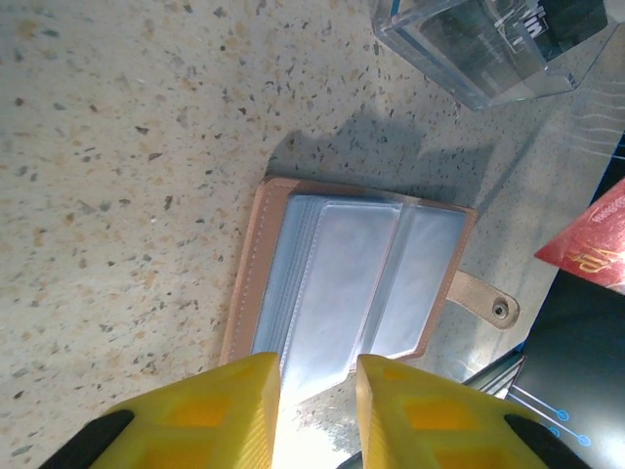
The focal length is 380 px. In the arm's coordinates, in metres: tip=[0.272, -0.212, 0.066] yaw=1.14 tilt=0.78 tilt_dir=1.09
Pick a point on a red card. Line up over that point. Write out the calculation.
Red card: at (587, 249)
Where the gripper would land: (201, 277)
Offset right in the picture ≈ 0.150 m
Offset up in the picture ≈ -0.017 m, ignoring height (the point only appears above the landing spot because of the viewpoint)
Picture right, in the arm's axes = (cos(yaw), sin(yaw)) = (cos(1.14), sin(1.14)) = (0.418, 0.909)
Picture up, in the arm's axes = (-sin(yaw), cos(yaw)) = (-0.909, 0.418)
Move = offset right · picture right + offset up · picture up = 0.150 · (0.418, 0.909) + (-0.017) · (-0.909, 0.418) = (0.078, 0.129) m
Goal = tip + move = (0.272, -0.212) + (0.078, 0.129) = (0.350, -0.083) m
Distance to move = √(0.078² + 0.129²) = 0.151 m
Already lined up (within 0.02 m)? 0.151 ≥ 0.02, so no
